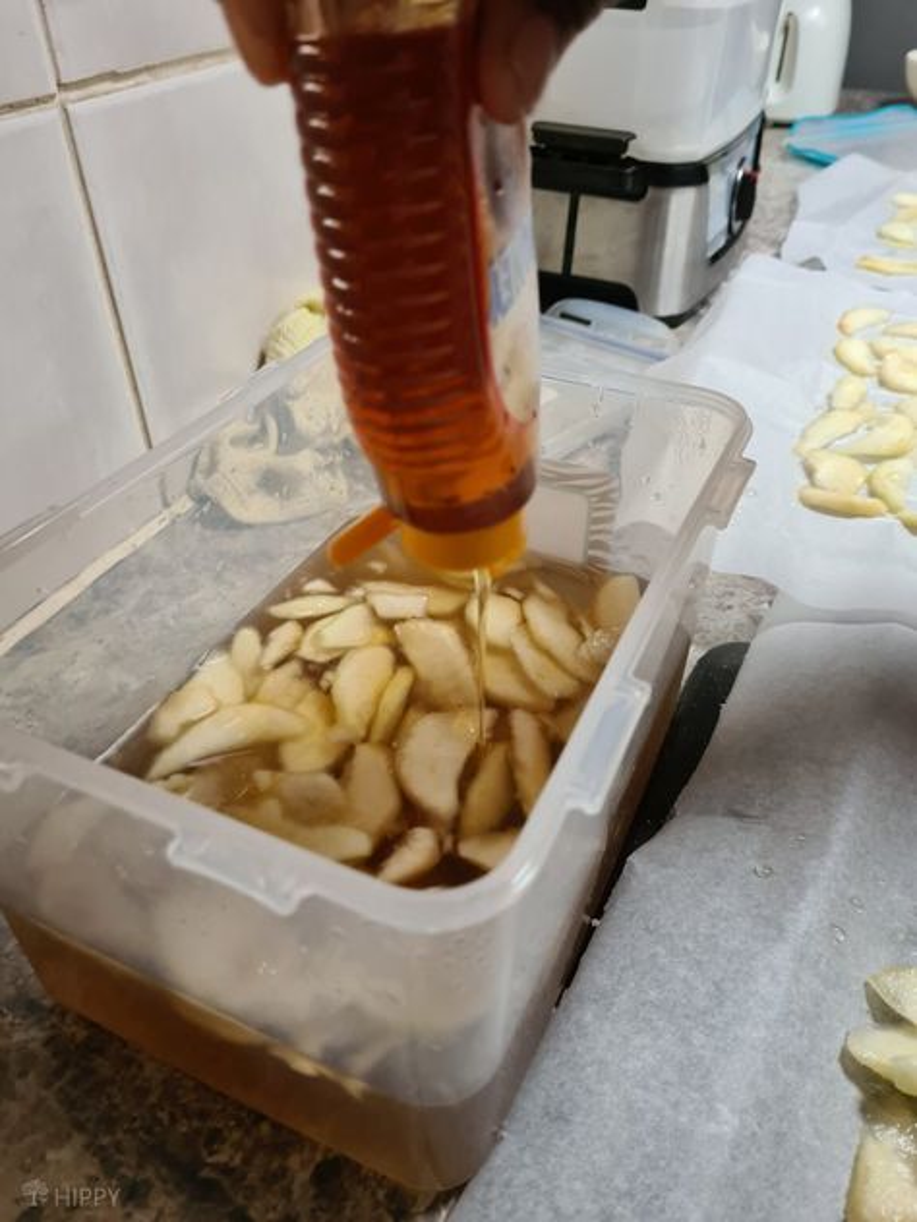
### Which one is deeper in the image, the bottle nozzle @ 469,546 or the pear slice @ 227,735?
My answer is the pear slice.

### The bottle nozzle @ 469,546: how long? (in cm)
I'd put the bottle nozzle @ 469,546 at 3.7 cm.

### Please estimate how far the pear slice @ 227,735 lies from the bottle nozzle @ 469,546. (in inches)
Roughly 6.9 in.

